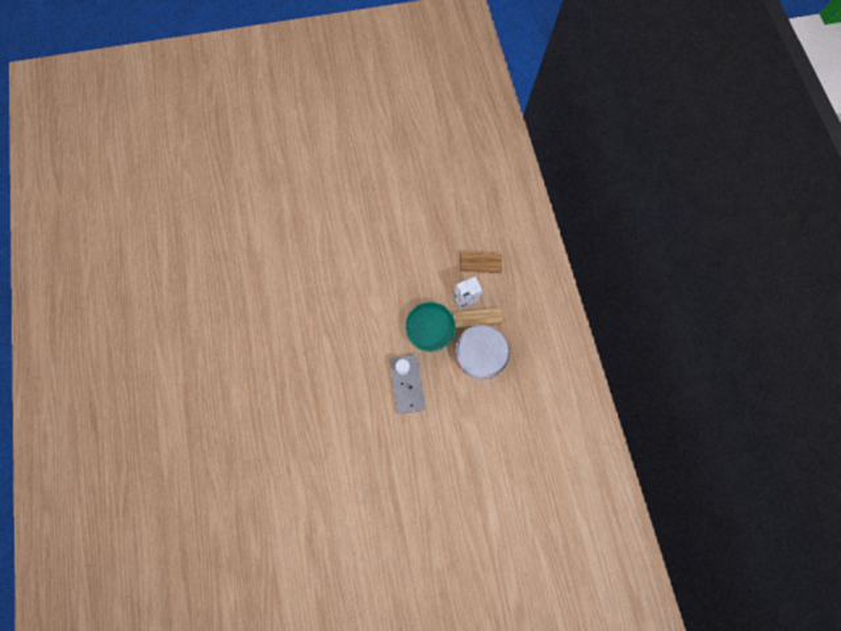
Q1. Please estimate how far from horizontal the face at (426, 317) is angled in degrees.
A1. 0

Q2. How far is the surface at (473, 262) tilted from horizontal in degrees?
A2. 1

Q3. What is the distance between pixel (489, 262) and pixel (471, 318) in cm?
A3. 10.4

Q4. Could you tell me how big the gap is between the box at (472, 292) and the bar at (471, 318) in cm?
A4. 0.8

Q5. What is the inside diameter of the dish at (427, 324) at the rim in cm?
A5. 7.9

